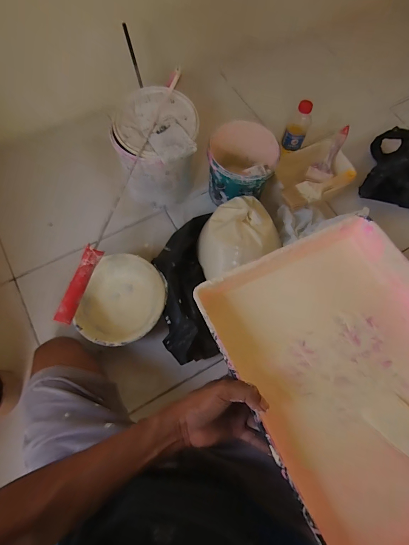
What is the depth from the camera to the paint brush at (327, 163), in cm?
79.1
